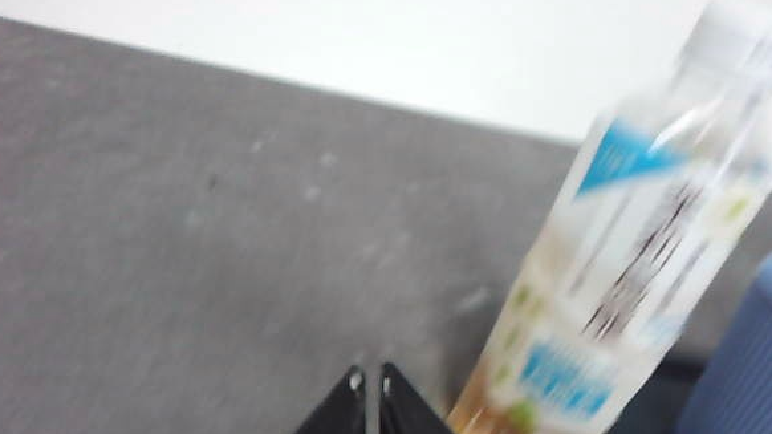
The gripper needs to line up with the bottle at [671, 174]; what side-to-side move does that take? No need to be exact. 93 mm right
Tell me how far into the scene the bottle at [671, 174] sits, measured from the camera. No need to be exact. 191 mm
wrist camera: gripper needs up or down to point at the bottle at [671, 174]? up
